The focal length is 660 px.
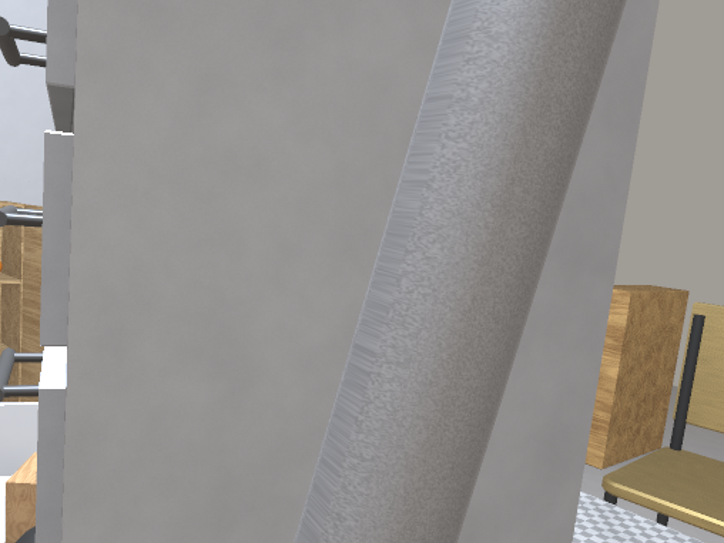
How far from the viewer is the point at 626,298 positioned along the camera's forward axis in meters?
2.776

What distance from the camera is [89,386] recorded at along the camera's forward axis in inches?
10.86

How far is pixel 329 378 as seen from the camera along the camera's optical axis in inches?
12.72

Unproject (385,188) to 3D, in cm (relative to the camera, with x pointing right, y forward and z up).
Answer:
(1.1, 32.3, 4.0)

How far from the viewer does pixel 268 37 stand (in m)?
0.291

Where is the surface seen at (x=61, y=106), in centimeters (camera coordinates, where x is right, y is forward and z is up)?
(-16.1, 35.0, 8.8)

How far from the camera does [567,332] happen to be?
1.253ft

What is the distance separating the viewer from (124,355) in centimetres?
28.1

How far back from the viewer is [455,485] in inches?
8.94

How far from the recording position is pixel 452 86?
0.752ft

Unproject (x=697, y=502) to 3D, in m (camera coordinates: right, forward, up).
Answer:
(0.709, 1.396, -0.490)

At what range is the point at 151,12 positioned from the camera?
0.886 feet
